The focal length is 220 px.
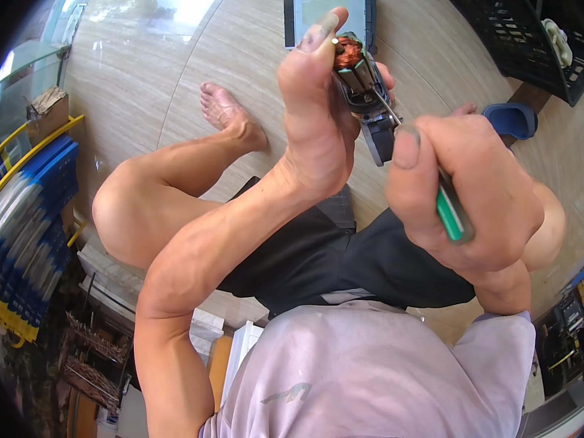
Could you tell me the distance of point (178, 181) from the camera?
292 millimetres

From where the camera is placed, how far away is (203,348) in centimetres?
131.2

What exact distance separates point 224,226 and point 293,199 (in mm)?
64

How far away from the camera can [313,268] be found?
0.376 meters

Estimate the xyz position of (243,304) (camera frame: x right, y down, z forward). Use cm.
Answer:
(-36.0, 61.9, 152.7)

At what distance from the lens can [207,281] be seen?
0.208 meters

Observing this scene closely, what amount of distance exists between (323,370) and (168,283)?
0.597ft

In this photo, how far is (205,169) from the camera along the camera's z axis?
1.122 feet

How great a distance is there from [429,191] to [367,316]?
26.2 cm

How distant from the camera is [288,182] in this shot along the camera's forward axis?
16.2 centimetres

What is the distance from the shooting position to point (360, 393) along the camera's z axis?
0.157m

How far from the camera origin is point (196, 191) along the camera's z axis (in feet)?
1.117

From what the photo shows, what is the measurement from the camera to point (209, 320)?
49.91 inches

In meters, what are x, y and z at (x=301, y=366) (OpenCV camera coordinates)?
(0.007, 0.141, 0.182)

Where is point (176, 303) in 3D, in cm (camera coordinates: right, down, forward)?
(-12.6, 9.0, 20.7)
